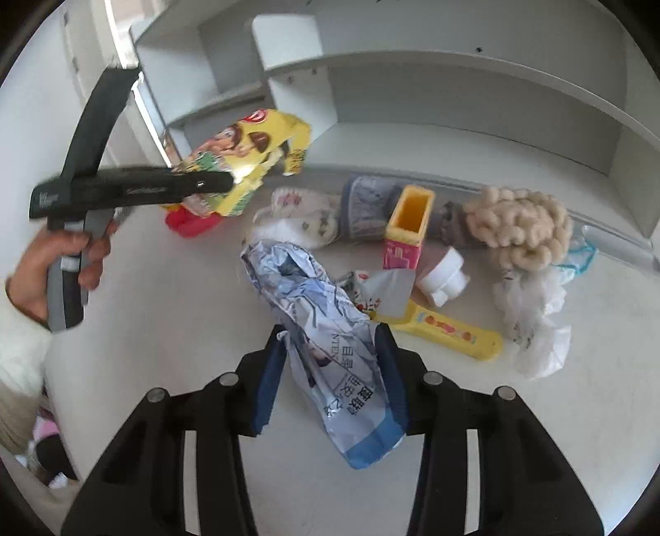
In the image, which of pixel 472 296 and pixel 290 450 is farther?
pixel 472 296

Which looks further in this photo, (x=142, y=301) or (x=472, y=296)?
(x=142, y=301)

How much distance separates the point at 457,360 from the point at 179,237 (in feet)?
0.915

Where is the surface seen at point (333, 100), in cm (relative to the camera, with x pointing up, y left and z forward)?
(27.1, -0.4, 34.4)

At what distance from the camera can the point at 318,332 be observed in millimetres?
106

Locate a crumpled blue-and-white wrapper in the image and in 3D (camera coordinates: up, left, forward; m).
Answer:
[326,351], at (-0.034, 0.002, 0.102)

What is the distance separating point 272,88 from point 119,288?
28.4 centimetres

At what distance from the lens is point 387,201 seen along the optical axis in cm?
16.9

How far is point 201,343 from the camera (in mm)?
153

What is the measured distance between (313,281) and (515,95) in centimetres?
36.1

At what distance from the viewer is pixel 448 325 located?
4.70 inches

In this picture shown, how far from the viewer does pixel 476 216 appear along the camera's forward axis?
0.120m

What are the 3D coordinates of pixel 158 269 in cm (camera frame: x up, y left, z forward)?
(0.0, 17.7, 21.7)

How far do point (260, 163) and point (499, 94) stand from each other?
1.060 ft

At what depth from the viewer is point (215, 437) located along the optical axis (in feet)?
0.166

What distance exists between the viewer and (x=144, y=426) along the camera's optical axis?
4.9 cm

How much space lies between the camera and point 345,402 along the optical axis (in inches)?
3.58
